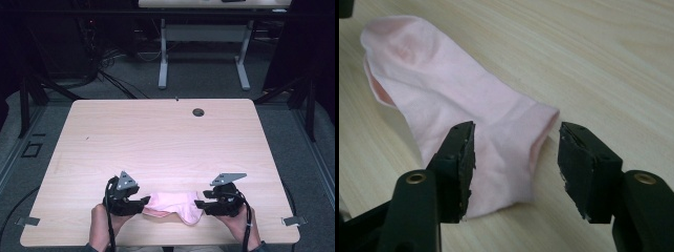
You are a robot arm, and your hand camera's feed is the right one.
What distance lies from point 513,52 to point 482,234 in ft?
0.479

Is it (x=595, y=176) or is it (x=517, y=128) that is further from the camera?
(x=517, y=128)

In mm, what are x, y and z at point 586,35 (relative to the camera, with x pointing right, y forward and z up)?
(68, 195, 77)

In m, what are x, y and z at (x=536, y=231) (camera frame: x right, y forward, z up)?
(0.018, 0.140, -0.064)

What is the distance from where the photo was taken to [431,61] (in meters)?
0.194

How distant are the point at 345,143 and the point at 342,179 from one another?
0.105 ft

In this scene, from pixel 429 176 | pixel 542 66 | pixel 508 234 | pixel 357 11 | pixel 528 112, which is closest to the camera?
pixel 429 176

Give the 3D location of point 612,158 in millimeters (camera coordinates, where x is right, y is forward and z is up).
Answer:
(33, 72, -10)

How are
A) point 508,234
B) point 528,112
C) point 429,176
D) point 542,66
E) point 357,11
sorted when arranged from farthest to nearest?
point 357,11 > point 542,66 > point 528,112 > point 508,234 > point 429,176

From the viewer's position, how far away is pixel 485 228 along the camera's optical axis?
145 mm

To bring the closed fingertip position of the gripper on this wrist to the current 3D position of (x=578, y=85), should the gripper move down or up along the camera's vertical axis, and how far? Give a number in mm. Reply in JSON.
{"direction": "up", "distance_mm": 37}

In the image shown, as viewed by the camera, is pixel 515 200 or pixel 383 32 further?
pixel 383 32

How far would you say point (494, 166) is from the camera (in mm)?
154

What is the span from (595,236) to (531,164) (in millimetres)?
56

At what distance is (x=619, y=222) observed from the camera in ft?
0.226

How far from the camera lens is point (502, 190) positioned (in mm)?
151

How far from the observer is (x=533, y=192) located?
14.8 centimetres

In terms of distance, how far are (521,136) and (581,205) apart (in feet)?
0.256

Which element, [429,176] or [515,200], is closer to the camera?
[429,176]

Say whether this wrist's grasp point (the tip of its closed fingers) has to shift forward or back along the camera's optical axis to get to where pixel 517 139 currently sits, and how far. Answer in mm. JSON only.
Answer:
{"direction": "forward", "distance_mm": 40}

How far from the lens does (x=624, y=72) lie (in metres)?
0.176

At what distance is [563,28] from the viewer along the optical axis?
0.662ft

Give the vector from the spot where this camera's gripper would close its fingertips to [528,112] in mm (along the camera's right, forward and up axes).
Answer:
(11, 51, 16)

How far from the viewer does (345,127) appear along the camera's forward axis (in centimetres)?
19.5

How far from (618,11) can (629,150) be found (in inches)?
4.95

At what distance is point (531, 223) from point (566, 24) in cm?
16.6

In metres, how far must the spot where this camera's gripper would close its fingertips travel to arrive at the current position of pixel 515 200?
0.054
